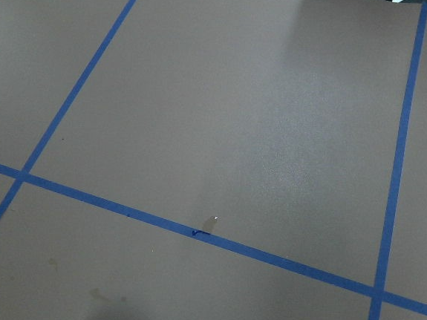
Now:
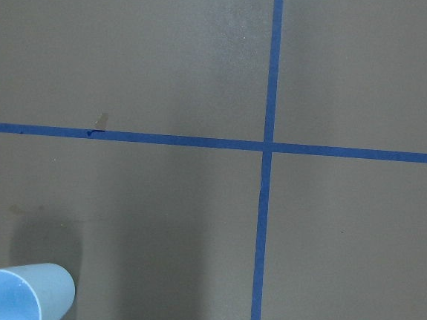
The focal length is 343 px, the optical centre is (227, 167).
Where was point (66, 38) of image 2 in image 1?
[196, 140]
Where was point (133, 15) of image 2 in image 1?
[261, 135]
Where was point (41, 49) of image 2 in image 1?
[171, 144]
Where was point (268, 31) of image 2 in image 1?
[388, 177]
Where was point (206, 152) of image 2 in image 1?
[311, 283]
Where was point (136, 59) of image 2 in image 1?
[256, 173]
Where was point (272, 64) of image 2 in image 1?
[389, 209]
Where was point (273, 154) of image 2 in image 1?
[383, 303]
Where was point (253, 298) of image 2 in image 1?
out of view
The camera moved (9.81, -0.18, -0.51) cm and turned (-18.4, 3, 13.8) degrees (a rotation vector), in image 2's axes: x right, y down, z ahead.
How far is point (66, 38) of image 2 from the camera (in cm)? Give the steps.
In image 1: (196, 140)
Lens distortion: small
With the camera's turn undone = (196, 140) rotated by (18.4, -3, -13.8) degrees = (155, 34)
Shift in x = 155 - 66 = 89 px
Pixels from centre = 155 - 227 = -72 px
Depth = (focal length * move right - pixels from centre * move ahead) / shift = (343 * 9.81 - (-72) * (-0.51)) / 89 = (3364.83 - 36.72) / 89 = 3328.11 / 89 = 37.4 cm
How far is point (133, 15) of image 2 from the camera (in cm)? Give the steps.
In image 1: (261, 135)
Lens distortion: small
With the camera's turn undone = (261, 135) rotated by (18.4, -3, -13.8) degrees = (222, 12)
Shift in x = 222 - 133 = 89 px
Pixels from centre = 222 - 227 = -5 px
Depth = (focal length * move right - pixels from centre * move ahead) / shift = (343 * 9.81 - (-5) * (-0.51)) / 89 = (3364.83 - 2.55) / 89 = 3362.28 / 89 = 37.8 cm
